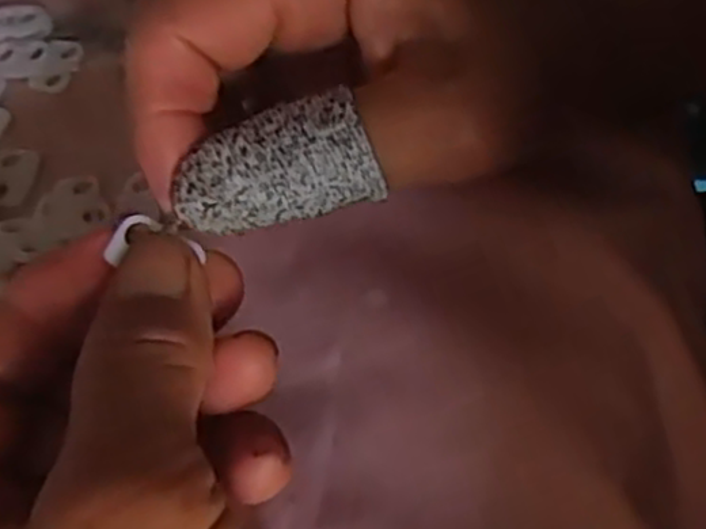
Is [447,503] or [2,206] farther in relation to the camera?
[2,206]

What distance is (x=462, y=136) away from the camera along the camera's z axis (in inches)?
7.65

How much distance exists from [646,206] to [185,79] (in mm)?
129

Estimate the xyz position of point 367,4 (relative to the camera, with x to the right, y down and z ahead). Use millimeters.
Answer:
(3, -57, 196)

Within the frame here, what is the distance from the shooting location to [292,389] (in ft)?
0.764

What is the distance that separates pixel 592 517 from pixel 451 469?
0.033 metres

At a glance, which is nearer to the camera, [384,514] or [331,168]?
[331,168]

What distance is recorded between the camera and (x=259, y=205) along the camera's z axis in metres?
0.197

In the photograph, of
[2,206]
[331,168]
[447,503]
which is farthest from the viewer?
[2,206]

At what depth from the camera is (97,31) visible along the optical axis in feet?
0.968

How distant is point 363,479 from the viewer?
21.8 centimetres

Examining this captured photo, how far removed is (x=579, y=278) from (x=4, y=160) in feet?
0.531

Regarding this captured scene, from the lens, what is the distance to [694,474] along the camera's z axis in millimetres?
221

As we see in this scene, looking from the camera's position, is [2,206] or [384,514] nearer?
[384,514]

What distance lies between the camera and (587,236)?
0.784 feet

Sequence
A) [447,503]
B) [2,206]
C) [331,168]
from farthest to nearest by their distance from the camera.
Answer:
[2,206] → [447,503] → [331,168]

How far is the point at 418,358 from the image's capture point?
0.229 metres

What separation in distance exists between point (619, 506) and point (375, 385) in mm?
64

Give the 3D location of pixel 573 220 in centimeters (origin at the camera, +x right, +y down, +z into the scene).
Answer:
(6.0, -1.2, 24.0)

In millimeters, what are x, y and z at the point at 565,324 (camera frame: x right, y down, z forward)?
(54, 15, 228)

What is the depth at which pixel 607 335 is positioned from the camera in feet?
0.745

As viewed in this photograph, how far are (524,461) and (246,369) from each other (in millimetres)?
69

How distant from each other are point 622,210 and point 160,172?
4.81 inches
